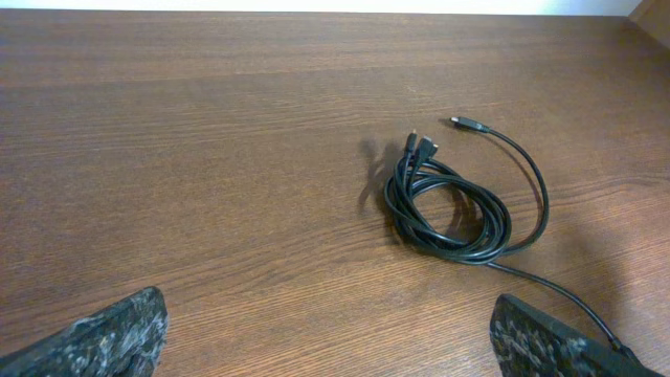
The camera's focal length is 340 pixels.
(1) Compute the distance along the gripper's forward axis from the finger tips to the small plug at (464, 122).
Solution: 36.8 cm
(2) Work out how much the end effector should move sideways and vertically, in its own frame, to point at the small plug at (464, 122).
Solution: Right 16.8 cm, down 4.4 cm
